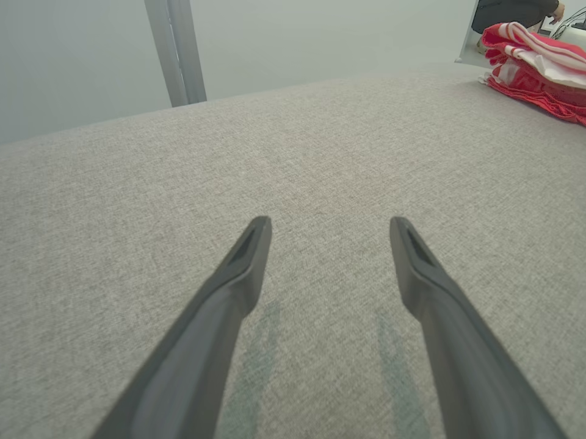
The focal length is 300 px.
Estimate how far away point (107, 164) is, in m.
0.204
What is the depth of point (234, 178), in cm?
19.6
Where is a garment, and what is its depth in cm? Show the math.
Position in the image: (550, 75)
Endpoints: (552, 114), (581, 49)
Apparent size = √((581 − 552)² + (114 − 49)²) = 71 px
Real size ≈ 7.2 cm
Depth = focal length × real size / apparent size = 300 × 7.2 / 71 = 30.4 cm
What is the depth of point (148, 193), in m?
0.179
